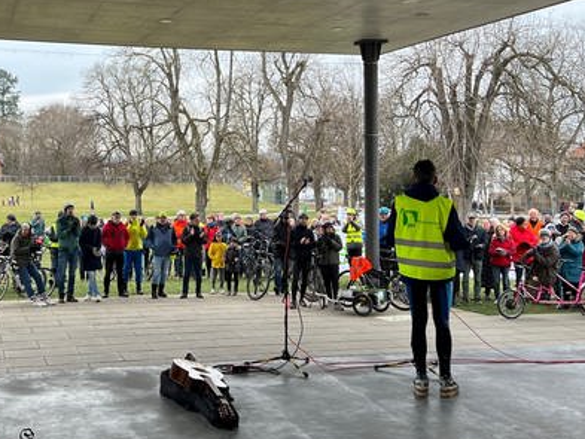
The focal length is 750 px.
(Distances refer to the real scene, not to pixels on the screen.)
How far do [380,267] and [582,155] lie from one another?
28923 mm

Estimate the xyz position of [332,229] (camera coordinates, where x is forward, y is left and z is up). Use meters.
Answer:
(13.67, -0.70, -0.19)

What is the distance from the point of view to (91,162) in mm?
37361

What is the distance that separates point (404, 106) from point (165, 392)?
2291 cm

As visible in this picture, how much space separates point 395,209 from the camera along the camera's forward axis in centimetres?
645

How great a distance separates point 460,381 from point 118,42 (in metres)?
9.13

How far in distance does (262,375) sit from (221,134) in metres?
30.0

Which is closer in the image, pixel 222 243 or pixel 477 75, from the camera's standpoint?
pixel 222 243

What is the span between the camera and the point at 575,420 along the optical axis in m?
5.52

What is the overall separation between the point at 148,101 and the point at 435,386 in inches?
1277

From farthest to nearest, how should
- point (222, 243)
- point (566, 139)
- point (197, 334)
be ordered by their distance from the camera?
point (566, 139), point (222, 243), point (197, 334)

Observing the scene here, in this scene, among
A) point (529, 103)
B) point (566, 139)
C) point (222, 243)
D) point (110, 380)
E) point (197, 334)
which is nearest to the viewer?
point (110, 380)

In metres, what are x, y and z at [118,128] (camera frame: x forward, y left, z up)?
(37.12, 8.75, 4.57)

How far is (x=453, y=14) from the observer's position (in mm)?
11716

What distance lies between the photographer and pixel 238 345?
924 cm

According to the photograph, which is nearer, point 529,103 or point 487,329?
point 487,329

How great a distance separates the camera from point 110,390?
19.6 feet

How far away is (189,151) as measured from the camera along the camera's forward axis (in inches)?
1438

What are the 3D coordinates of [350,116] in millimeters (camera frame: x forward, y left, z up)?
(35480, -2631, 4762)

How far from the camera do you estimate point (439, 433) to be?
5.09 meters

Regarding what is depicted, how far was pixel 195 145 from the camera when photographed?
119ft

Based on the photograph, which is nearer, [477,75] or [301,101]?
[477,75]

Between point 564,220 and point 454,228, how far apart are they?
33.6 ft
